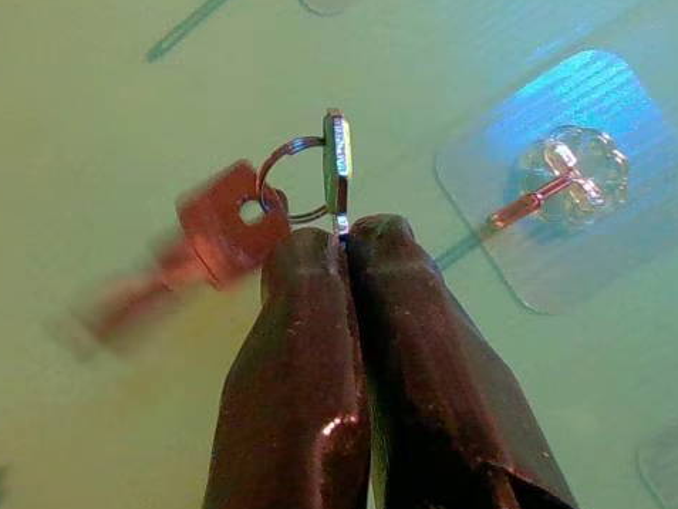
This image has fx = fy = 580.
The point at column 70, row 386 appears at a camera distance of 0.177 m.
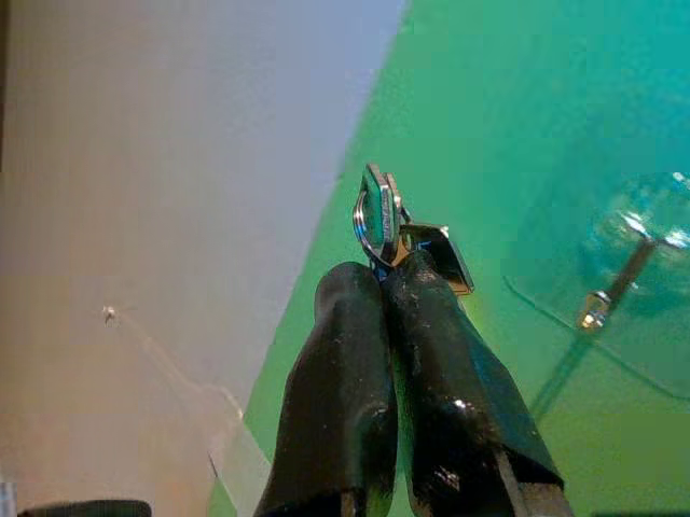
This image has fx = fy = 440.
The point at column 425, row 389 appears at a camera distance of 0.063 m.
